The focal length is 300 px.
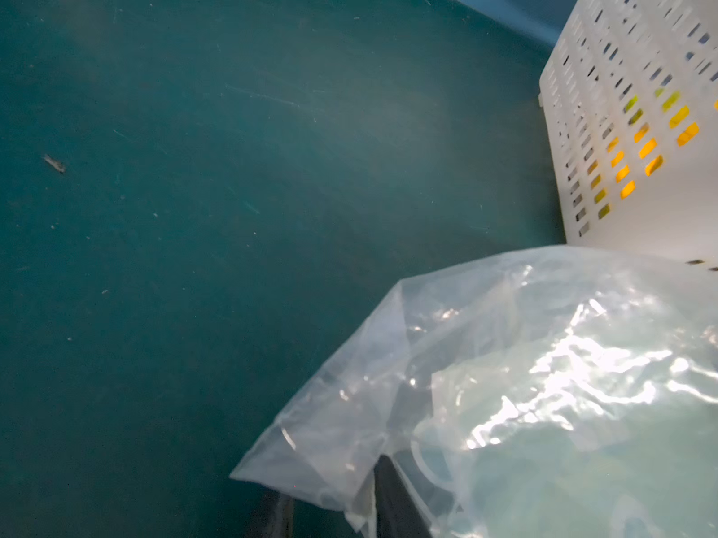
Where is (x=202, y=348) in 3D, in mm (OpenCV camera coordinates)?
(-58, 28, 107)

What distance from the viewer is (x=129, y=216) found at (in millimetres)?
116

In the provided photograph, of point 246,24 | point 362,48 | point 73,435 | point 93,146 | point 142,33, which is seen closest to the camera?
point 73,435

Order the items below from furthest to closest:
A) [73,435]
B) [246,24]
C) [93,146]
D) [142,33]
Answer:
1. [246,24]
2. [142,33]
3. [93,146]
4. [73,435]

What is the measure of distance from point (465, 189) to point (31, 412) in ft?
0.69

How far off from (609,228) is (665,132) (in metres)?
0.04

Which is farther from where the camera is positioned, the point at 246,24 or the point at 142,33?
the point at 246,24

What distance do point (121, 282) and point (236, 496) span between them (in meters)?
0.08

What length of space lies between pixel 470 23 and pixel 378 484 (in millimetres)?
335

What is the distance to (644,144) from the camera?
154 millimetres

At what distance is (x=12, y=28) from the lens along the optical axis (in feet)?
0.44

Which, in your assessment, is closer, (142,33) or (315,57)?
(142,33)

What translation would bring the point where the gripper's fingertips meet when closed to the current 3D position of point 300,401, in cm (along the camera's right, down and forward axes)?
(-1.4, -0.7, 1.6)

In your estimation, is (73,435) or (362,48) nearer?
(73,435)

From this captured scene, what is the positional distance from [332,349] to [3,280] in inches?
4.66

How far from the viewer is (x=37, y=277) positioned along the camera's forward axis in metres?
0.10

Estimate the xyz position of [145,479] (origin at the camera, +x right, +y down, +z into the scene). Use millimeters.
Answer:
(-67, 62, 87)

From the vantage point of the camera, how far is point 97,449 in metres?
0.09

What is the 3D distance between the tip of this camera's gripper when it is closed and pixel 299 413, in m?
0.02

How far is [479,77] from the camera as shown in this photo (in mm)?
246

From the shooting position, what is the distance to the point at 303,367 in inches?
4.57

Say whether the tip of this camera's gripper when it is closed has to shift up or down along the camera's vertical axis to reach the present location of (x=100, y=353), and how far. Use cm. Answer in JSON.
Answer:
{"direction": "up", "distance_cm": 2.6}

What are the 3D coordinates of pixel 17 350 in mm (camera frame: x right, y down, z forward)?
(-111, 25, 88)

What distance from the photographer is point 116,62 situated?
0.475ft

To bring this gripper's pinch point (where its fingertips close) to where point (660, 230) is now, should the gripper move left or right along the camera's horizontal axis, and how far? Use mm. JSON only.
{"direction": "right", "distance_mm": 130}

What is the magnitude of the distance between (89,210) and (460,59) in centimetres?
26.5

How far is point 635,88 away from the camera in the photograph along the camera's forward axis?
0.17 meters
